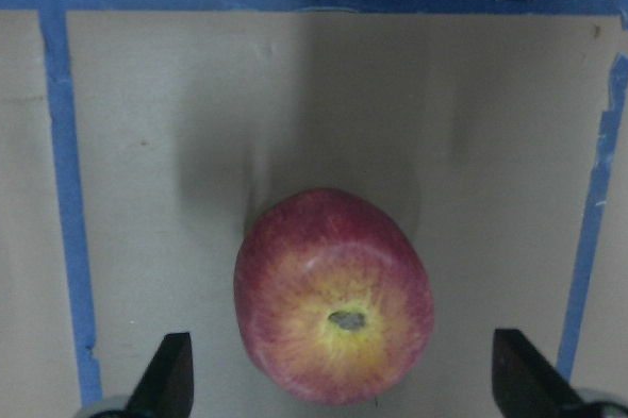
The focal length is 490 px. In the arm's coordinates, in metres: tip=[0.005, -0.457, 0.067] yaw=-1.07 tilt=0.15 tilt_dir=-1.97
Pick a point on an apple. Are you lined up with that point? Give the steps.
Apple: pixel (332, 296)
Spot straight below the gripper: (336, 330)
Gap right in the picture ≈ -0.001 m
Gap up in the picture ≈ 0.012 m
Picture right, in the arm's axes = (cos(yaw), sin(yaw)) = (cos(-1.07), sin(-1.07)) = (0.480, -0.877)
Picture up, in the arm's axes = (-sin(yaw), cos(yaw)) = (0.877, 0.480)
Move = gap right · picture right + gap up · picture up = -0.001 · (0.480, -0.877) + 0.012 · (0.877, 0.480) = (0.010, 0.007) m
Goal = tip + move = (0.005, -0.457) + (0.010, 0.007) = (0.015, -0.450) m
Distance to move = √(0.010² + 0.007²) = 0.012 m
Lined up (within 0.02 m)? 0.012 < 0.02, so yes
